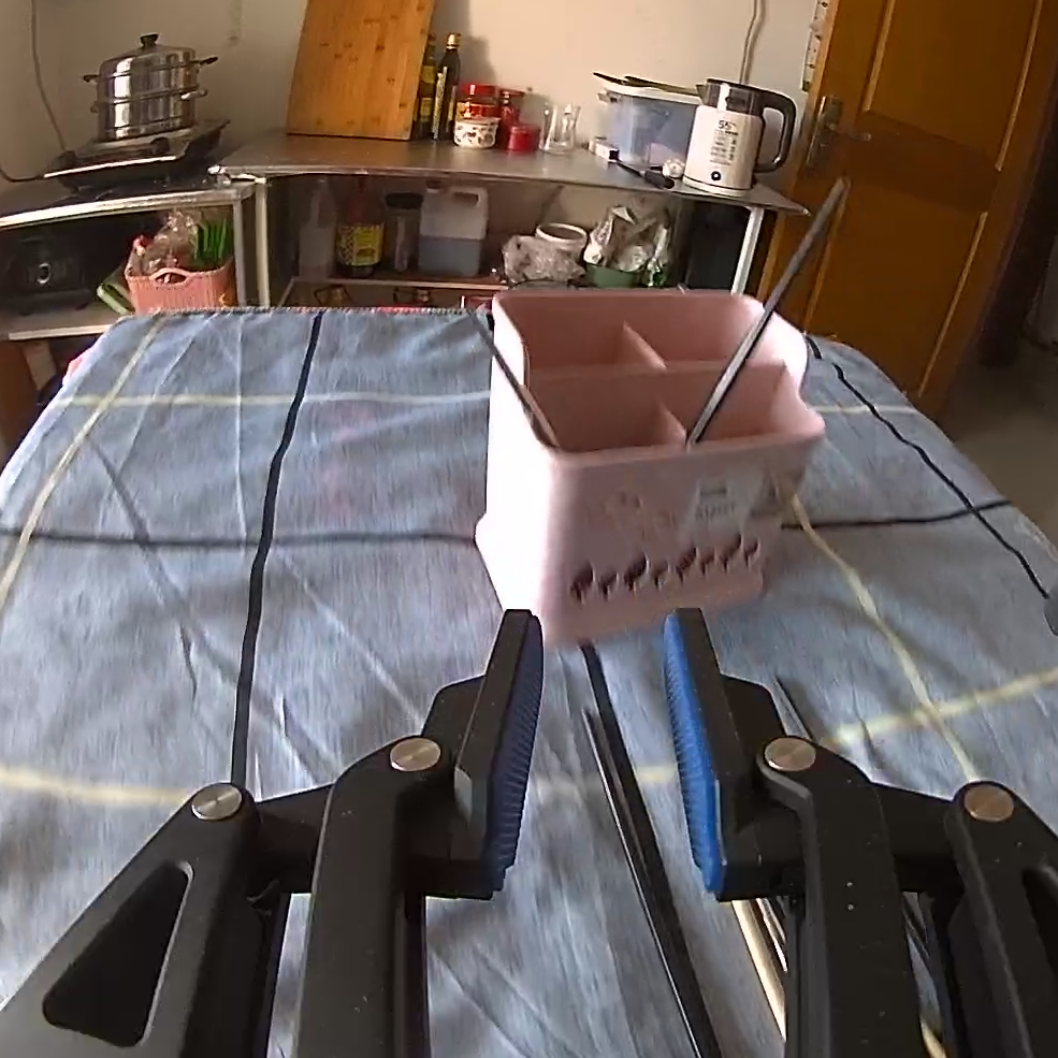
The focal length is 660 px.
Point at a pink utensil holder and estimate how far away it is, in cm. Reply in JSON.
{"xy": [602, 532], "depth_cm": 28.7}
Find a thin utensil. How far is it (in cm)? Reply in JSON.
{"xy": [721, 387], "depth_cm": 27.9}
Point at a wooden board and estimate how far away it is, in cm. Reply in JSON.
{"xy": [368, 13], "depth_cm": 120.1}
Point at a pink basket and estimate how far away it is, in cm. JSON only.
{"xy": [172, 289], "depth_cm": 105.6}
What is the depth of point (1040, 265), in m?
2.740
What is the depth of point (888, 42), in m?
1.213
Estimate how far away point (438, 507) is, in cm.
37.6
